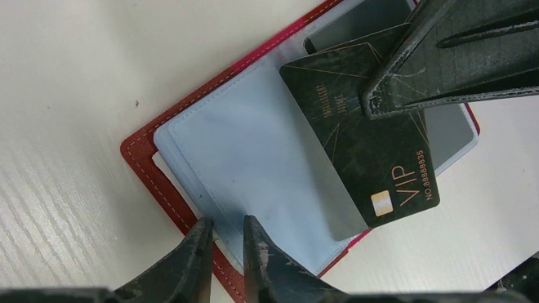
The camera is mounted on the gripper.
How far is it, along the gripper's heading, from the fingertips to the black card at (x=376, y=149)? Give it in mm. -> 29 mm
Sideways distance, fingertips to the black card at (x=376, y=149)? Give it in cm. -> right by 6.7 cm
